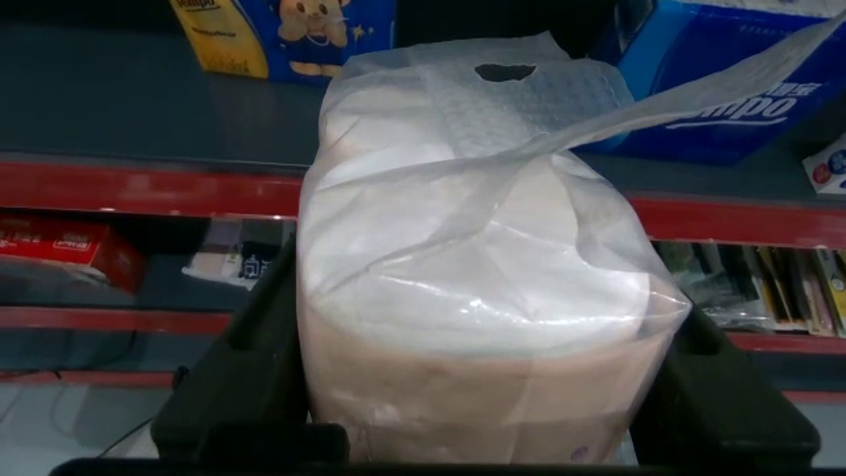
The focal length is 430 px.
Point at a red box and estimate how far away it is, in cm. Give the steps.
Location: (81, 246)
Opposite edges: (68, 273), (75, 221)
Apparent size = sqrt((75 - 68)^2 + (273 - 221)^2) = 52 px
Actual size: about 7.5 cm
Depth = focal length * actual size / apparent size = 430 * 7.5 / 52 = 62.0 cm
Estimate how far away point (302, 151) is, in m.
0.346
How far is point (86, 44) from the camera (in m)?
0.376
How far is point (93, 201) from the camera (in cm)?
34.3
